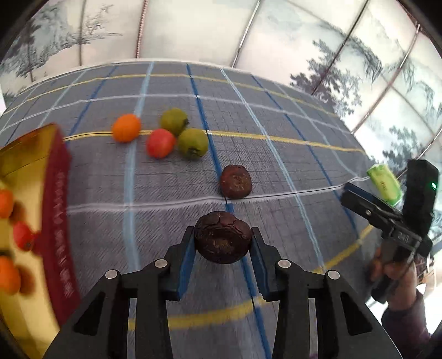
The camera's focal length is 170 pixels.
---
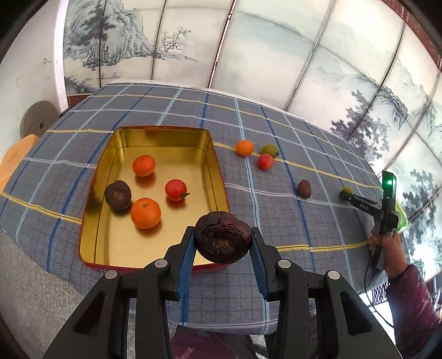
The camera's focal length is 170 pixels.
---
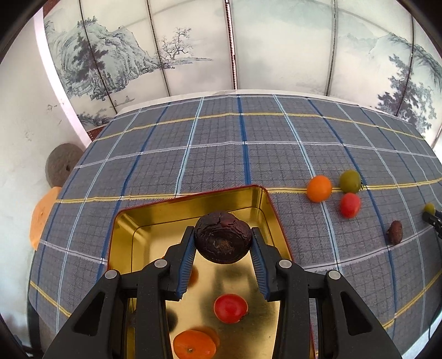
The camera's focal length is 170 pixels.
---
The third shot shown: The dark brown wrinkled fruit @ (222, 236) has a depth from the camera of 4.0 in.
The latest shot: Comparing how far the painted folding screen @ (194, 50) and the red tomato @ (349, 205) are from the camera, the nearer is the red tomato.
